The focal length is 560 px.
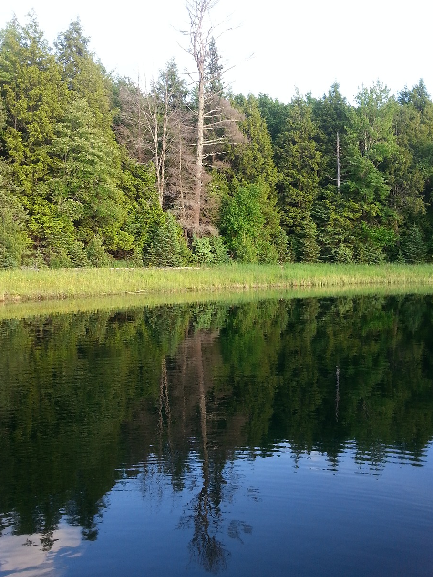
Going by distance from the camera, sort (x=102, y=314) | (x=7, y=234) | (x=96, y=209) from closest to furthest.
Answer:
(x=102, y=314) < (x=7, y=234) < (x=96, y=209)

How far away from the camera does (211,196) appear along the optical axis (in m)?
41.5

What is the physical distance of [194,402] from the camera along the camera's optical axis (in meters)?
8.76

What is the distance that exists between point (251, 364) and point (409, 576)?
7.26m

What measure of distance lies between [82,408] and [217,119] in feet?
128

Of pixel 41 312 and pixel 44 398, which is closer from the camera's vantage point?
pixel 44 398

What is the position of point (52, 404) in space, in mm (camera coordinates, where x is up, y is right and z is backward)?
(-1814, -2569, -8756)

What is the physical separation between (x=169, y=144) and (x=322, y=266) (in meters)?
14.3

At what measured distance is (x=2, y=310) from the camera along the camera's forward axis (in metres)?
20.7

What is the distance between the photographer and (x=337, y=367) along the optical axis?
1120 cm

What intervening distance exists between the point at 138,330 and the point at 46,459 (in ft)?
31.4

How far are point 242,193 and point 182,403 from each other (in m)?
34.5

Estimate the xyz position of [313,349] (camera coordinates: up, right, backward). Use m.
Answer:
(-1.44, 2.28, -13.08)

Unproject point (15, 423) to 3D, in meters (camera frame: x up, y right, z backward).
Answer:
(-1.91, -2.84, -7.91)

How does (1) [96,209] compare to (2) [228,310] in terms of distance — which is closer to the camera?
(2) [228,310]

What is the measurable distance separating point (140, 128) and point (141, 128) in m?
0.64

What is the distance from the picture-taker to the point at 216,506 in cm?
541

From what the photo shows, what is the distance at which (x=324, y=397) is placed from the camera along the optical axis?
891 cm

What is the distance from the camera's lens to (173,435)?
7288 mm

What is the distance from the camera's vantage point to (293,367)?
11.1m

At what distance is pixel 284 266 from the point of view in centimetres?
3648

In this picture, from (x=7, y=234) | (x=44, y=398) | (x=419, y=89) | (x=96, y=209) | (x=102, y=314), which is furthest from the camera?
(x=419, y=89)

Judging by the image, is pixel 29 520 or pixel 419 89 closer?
pixel 29 520
